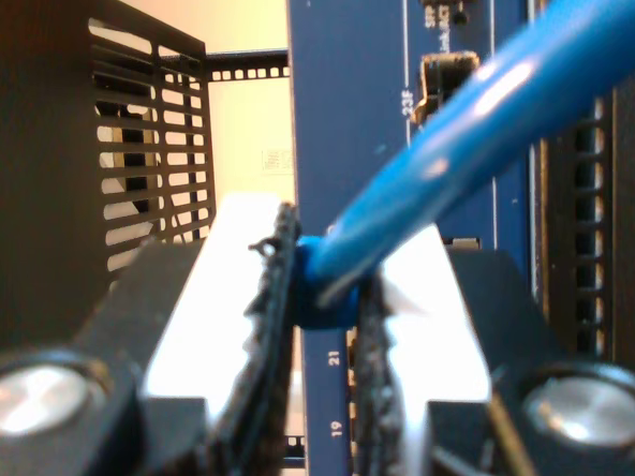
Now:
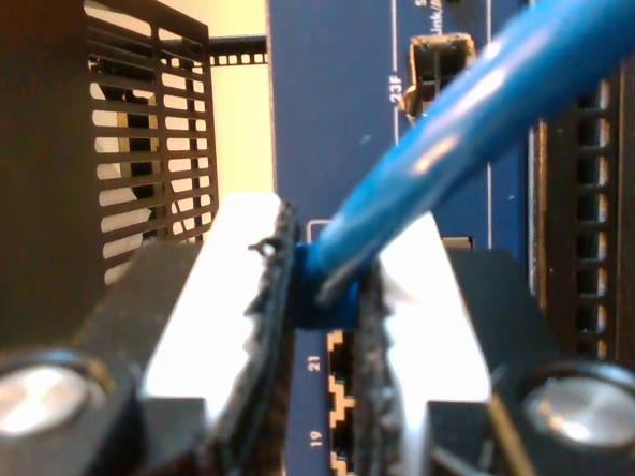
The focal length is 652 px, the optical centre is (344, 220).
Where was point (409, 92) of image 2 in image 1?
[419, 106]
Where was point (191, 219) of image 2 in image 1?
[190, 232]
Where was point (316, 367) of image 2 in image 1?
[336, 361]
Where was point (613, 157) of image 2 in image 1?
[607, 162]
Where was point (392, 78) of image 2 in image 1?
[404, 93]
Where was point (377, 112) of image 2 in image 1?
[388, 124]
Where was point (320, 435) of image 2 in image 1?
[340, 425]
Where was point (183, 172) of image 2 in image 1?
[182, 186]
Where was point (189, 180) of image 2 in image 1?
[187, 194]
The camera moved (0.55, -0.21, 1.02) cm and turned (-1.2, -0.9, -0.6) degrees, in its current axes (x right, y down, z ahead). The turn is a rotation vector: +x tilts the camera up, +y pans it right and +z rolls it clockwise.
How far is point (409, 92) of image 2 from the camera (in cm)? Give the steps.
Match in image 1: (419, 106)
Lens distortion: small
With the camera's turn undone = (419, 106) rotated by (1.2, 0.9, 0.6) degrees = (431, 92)
Shift in x = 431 - 409 = 22 px
Pixels from centre = 431 - 344 = 87 px
Depth = (focal length * move right - pixels from centre * move ahead) / shift = (652 * 0.55 - 87 * 1.02) / 22 = (358.6 - 88.74) / 22 = 269.86 / 22 = 12.3 cm
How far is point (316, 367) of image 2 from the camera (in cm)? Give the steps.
Match in image 1: (336, 361)
Lens distortion: small
With the camera's turn undone = (336, 361) rotated by (1.2, 0.9, 0.6) degrees = (345, 347)
Shift in x = 345 - 316 = 29 px
Pixels from centre = 345 - 344 = 1 px
Depth = (focal length * move right - pixels from centre * move ahead) / shift = (652 * 0.55 - 1 * 1.02) / 29 = (358.6 - 1.02) / 29 = 357.58 / 29 = 12.3 cm
